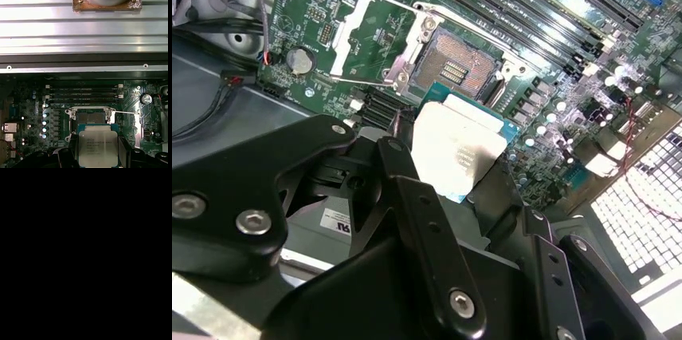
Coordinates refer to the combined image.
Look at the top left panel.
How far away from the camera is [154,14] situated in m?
0.310

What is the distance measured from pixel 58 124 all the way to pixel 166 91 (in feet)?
0.786

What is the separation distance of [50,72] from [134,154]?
10.6 cm

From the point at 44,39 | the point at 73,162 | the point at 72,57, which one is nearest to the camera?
the point at 73,162

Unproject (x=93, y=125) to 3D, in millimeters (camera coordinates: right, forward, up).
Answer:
(11, 156, -47)

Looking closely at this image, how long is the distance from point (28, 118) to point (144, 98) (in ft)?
0.783

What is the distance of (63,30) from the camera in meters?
0.320

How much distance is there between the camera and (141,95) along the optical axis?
27.7 cm

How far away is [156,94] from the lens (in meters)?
0.272

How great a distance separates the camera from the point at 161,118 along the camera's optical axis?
11.17 inches

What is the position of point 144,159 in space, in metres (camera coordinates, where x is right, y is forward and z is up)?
(0.043, 0.094, -0.053)

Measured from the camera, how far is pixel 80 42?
1.034 ft

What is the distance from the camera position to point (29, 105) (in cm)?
29.0

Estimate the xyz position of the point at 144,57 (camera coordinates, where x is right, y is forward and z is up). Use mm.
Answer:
(60, 134, 26)

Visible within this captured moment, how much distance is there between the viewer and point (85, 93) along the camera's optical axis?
28.3 cm

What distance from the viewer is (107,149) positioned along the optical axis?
144 millimetres

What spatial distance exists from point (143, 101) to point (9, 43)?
32.2 cm

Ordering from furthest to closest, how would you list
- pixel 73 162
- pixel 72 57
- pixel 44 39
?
pixel 44 39, pixel 72 57, pixel 73 162

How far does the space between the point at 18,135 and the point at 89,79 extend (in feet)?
0.592

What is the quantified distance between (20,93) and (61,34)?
158mm

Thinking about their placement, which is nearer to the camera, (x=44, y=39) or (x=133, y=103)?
(x=133, y=103)

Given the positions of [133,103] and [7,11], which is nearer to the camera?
[133,103]

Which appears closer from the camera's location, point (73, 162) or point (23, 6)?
point (73, 162)
